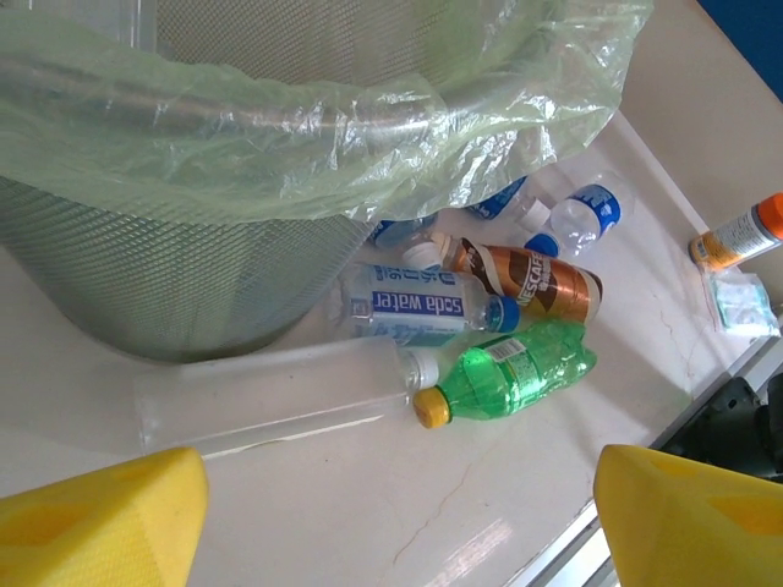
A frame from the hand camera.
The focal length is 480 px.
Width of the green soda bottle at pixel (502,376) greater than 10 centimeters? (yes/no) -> No
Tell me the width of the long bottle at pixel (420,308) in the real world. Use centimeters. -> The long bottle at pixel (420,308): about 5.7 centimeters.
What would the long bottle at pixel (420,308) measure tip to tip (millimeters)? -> 162 millimeters or so.
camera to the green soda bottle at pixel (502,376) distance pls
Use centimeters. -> It's 36.4 centimeters away.
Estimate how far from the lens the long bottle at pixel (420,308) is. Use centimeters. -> About 36.3 centimeters.
